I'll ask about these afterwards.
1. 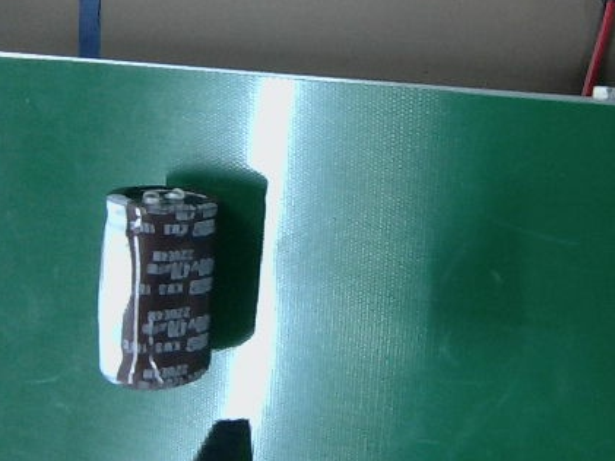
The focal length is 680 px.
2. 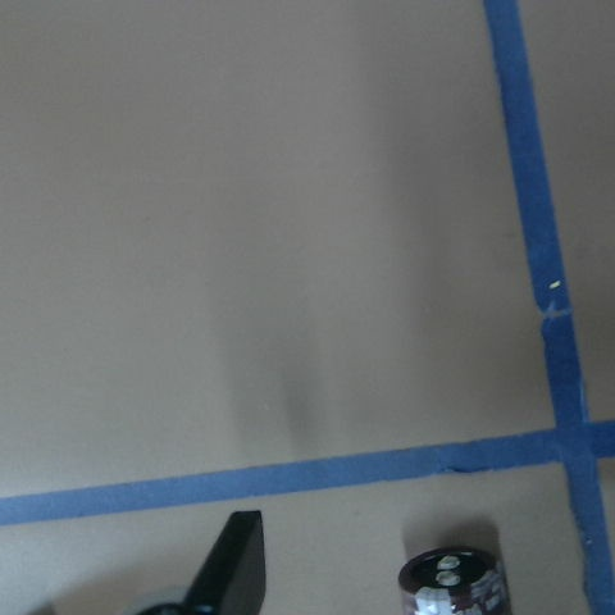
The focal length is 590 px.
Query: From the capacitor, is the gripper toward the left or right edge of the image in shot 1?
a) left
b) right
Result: b
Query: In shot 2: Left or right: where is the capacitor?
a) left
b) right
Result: b
